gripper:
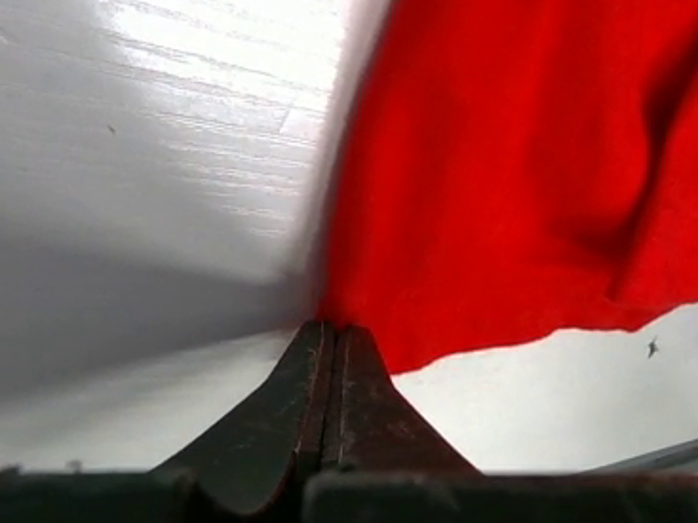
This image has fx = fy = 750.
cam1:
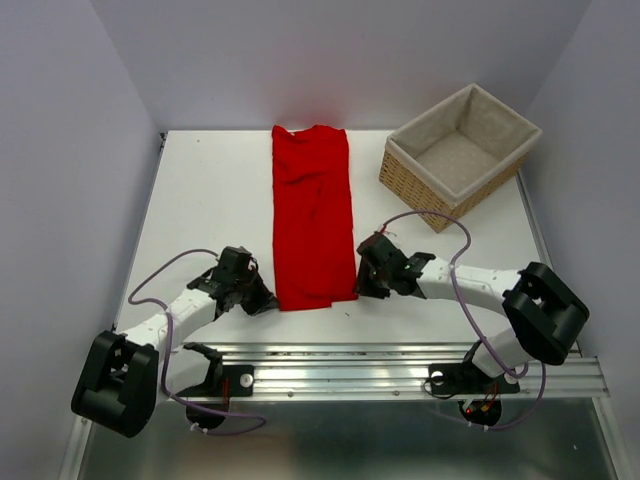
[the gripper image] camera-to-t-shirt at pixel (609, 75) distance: 0.15 m.
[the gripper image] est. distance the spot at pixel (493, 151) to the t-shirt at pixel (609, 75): 0.03 m.
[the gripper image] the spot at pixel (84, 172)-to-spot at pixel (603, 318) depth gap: 0.11 m.
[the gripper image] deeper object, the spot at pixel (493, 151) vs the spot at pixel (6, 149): The spot at pixel (493, 151).
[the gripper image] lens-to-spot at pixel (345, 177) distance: 0.13 m.
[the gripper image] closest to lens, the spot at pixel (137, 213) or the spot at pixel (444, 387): The spot at pixel (137, 213).
